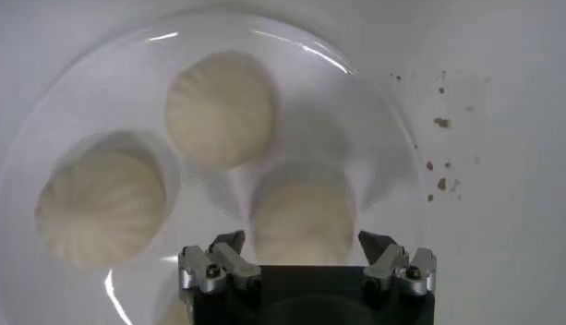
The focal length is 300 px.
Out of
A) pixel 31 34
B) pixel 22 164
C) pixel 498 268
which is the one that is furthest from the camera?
pixel 498 268

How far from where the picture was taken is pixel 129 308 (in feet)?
0.77

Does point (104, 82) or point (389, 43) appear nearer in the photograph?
point (104, 82)

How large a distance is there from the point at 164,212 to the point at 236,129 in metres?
0.09

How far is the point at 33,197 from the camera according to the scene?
8.54 inches

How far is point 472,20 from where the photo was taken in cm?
27.8

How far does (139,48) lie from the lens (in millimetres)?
225

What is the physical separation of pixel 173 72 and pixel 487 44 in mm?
283

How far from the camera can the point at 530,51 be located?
283mm

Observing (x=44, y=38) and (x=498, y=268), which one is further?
(x=498, y=268)

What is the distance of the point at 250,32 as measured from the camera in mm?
238

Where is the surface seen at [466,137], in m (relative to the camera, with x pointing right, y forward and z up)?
(0.170, 0.274, 0.023)

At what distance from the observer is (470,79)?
10.87 inches

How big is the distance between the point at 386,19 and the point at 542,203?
227mm

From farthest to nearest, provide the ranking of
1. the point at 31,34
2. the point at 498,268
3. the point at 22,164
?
the point at 498,268 → the point at 31,34 → the point at 22,164

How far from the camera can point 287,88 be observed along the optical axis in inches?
9.80

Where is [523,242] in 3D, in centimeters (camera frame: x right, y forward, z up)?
(22.6, 27.7, -7.5)

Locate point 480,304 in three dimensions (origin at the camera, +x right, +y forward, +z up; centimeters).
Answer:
(18.1, 26.9, -13.0)

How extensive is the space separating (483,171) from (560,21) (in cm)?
16.6

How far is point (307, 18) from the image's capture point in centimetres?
26.1

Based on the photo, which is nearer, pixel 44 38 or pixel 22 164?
pixel 22 164

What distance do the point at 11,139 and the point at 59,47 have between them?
3.13 inches

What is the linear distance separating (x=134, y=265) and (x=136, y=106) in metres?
0.12
